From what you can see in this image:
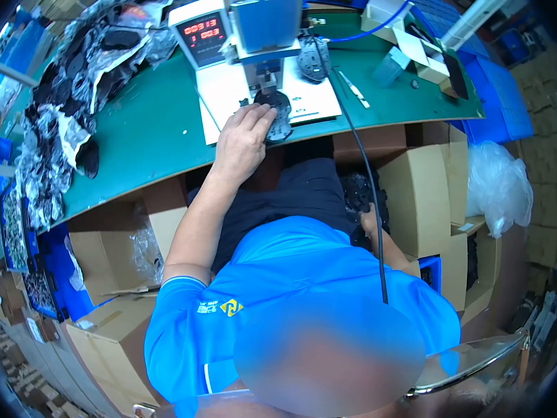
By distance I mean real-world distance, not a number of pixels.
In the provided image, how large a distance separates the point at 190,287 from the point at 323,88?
48.9 centimetres

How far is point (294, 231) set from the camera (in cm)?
43.1

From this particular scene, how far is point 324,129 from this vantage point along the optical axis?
44.3cm

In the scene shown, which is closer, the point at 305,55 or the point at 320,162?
the point at 305,55

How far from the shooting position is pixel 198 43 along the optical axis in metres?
0.32

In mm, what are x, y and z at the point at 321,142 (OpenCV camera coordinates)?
(141, -219, 673)

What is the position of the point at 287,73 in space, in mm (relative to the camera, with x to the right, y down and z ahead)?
(23, -306, 414)

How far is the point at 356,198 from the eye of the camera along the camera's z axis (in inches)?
40.50

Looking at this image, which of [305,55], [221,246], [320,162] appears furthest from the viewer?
[320,162]

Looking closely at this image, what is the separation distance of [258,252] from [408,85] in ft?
1.96

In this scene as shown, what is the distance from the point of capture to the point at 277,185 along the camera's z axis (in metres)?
0.61

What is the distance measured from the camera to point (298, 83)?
0.42 meters

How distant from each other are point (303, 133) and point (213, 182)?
222mm

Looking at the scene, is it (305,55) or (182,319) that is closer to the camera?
(182,319)

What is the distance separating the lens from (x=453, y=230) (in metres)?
0.74

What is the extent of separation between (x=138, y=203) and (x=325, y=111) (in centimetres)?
121.3

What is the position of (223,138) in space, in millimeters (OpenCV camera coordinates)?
(-98, -124, 357)

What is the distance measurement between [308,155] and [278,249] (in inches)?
15.28

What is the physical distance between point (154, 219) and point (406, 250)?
3.741 ft

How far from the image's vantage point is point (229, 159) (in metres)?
0.35

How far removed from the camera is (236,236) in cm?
56.3

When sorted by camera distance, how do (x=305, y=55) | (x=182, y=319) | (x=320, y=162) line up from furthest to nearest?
(x=320, y=162)
(x=305, y=55)
(x=182, y=319)
